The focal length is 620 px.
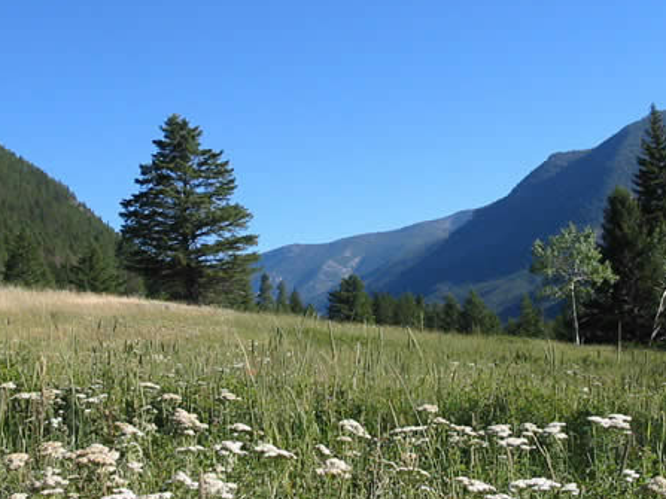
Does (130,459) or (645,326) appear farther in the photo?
(645,326)

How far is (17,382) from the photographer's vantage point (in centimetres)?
501

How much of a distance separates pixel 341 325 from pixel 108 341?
1156 cm

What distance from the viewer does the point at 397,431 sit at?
125 inches

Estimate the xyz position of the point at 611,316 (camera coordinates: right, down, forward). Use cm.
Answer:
(1755, 424, 3879)

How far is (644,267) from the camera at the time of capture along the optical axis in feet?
124

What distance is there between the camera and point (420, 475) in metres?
2.96

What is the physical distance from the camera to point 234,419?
421cm

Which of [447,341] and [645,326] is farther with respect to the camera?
[645,326]

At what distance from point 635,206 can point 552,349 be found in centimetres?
3964

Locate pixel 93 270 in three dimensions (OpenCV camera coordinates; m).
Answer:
(-25.29, 2.25, 66.40)

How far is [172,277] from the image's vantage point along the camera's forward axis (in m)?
36.9

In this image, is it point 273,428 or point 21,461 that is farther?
point 273,428

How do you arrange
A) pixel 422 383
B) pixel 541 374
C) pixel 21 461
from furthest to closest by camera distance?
pixel 541 374 > pixel 422 383 > pixel 21 461

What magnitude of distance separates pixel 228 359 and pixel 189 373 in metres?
1.23

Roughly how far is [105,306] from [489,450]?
55.6 ft

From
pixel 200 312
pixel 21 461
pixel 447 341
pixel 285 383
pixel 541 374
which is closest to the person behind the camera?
pixel 21 461

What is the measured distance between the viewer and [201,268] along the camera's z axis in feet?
120

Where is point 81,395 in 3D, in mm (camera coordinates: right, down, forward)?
(-1656, 965, 4136)

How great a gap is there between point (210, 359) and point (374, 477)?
430 cm

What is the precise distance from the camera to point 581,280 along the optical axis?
124 feet

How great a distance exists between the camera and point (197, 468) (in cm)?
300

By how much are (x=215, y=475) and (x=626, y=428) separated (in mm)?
2155
